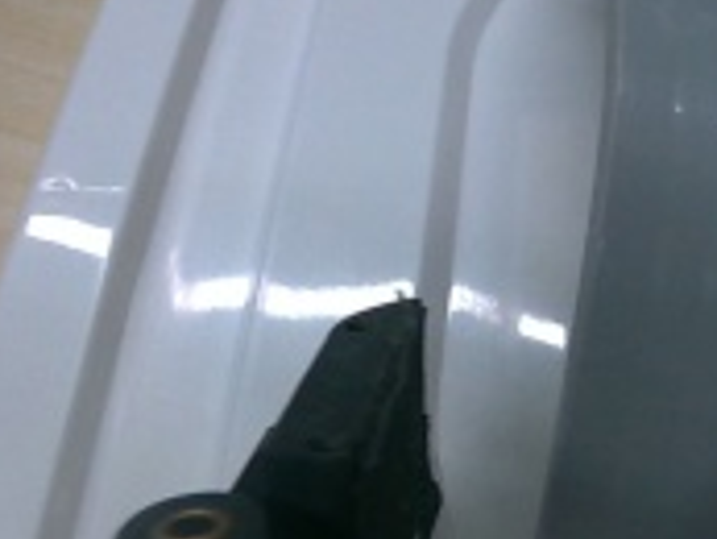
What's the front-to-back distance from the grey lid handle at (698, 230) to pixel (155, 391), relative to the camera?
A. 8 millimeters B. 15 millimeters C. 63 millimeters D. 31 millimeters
C. 63 millimeters
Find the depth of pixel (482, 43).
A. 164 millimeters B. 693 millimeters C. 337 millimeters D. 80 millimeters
A. 164 millimeters
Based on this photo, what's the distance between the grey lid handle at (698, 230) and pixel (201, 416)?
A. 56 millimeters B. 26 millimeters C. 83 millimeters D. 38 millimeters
C. 83 millimeters
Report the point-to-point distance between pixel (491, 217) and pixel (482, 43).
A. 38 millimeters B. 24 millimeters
A. 38 millimeters
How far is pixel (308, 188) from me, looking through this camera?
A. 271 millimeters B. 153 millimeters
B. 153 millimeters
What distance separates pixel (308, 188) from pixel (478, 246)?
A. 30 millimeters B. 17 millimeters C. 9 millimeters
A. 30 millimeters
